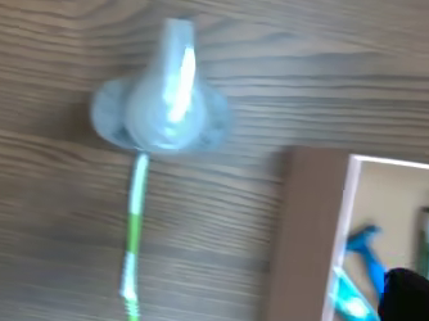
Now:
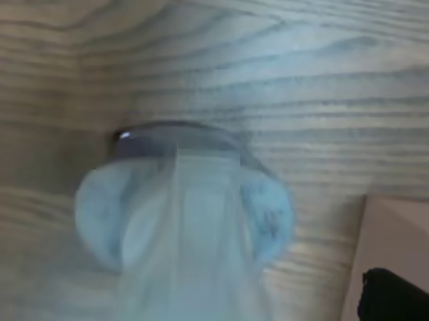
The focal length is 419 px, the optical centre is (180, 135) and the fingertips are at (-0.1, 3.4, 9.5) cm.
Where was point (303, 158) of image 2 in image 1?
[246, 117]
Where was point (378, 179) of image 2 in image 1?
[299, 133]
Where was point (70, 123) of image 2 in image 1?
[73, 86]
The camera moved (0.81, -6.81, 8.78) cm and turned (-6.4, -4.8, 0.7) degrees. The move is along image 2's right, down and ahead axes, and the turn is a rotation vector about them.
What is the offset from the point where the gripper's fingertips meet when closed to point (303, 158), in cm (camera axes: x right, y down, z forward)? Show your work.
Match in image 1: (246, 117)
Lens distortion: small
Without the rotation = (246, 117) rotated by (6.4, 4.8, -0.7) degrees = (283, 68)
Disparity in y = 68 - 158 = -90 px
Pixels from centre = 68 - 135 = -67 px
Depth = (focal length × move down - pixels from centre × move ahead) / disparity = (419 × (-6.81) - (-67) × 8.78) / (-90) = (-2853.39 - (-588.26)) / (-90) = -2265.13 / (-90) = 25.2 cm
Right of the camera = (x - centre x) × depth / focal length = (303 - 180) × 25.2 / 419 = 7.4 cm
Down from the camera = (y - centre y) × depth / focal length = (158 - 135) × 25.2 / 419 = 1.4 cm
Offset = (right, down, depth) - fingertips = (7.4, 1.4, 25.2) - (-0.1, 3.4, 9.5) = (7.5, -2.0, 15.7) cm
Is that point where the fingertips would close? no
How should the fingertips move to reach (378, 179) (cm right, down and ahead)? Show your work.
Match in image 1: (299, 133)
Lens distortion: small
Without the rotation = (299, 133) rotated by (6.4, 4.8, -0.7) degrees = (339, 83)
Disparity in y = 83 - 179 = -96 px
Pixels from centre = 83 - 135 = -52 px
Depth = (focal length × move down - pixels from centre × move ahead) / disparity = (419 × (-6.81) - (-52) × 8.78) / (-96) = (-2853.39 - (-456.56)) / (-96) = -2396.83 / (-96) = 25.0 cm
Right of the camera = (x - centre x) × depth / focal length = (378 - 180) × 25.0 / 419 = 11.8 cm
Down from the camera = (y - centre y) × depth / focal length = (179 - 135) × 25.0 / 419 = 2.6 cm
Offset = (right, down, depth) - fingertips = (11.8, 2.6, 25.0) - (-0.1, 3.4, 9.5) = (11.9, -0.8, 15.5) cm
Is that point where the fingertips would close? no
